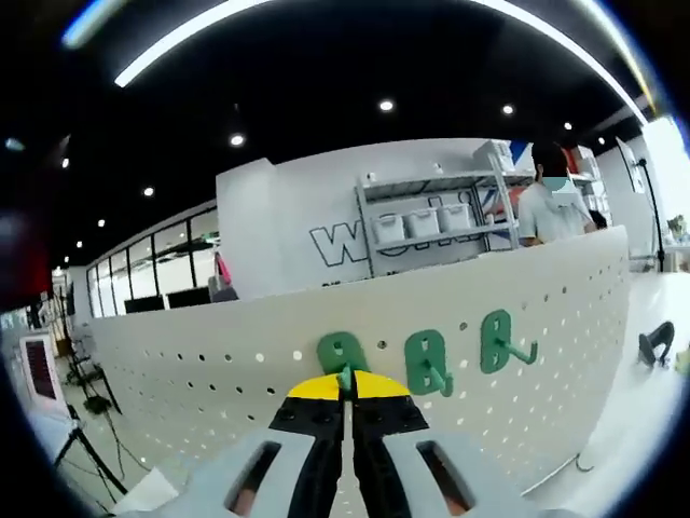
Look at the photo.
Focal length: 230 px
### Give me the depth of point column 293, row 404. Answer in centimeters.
7.8 cm

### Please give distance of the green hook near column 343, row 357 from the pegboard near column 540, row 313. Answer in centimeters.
14.5 cm

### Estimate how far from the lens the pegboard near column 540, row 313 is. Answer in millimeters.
121 mm

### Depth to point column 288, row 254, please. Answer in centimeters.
252.2 cm

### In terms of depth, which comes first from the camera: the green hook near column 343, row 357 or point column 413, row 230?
The green hook near column 343, row 357

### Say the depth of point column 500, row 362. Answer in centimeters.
12.2 cm

